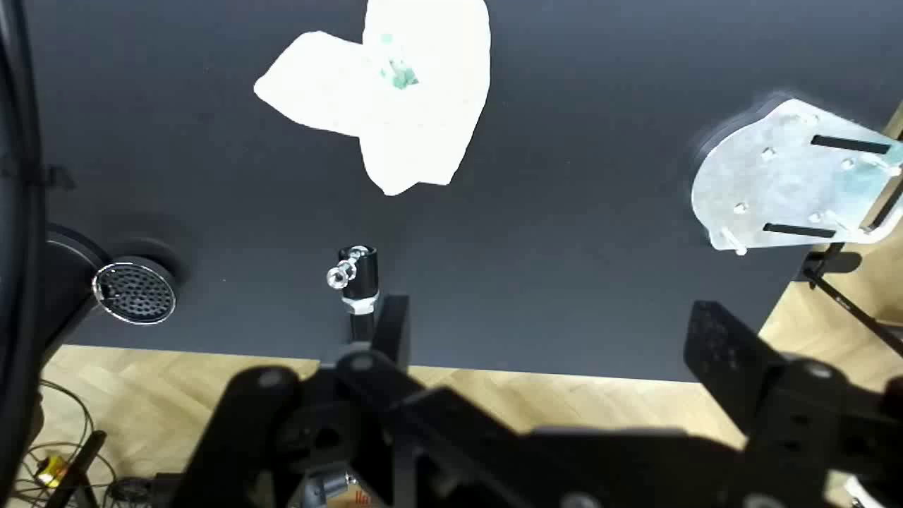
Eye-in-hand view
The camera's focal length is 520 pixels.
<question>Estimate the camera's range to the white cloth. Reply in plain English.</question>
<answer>Seen from the camera, the white cloth lies at a depth of 52.8 centimetres.</answer>
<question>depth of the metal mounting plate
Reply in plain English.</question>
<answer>The metal mounting plate is at a depth of 58.1 centimetres.</answer>
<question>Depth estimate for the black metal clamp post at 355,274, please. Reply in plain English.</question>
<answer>The estimated depth of the black metal clamp post at 355,274 from the camera is 40.9 centimetres.</answer>
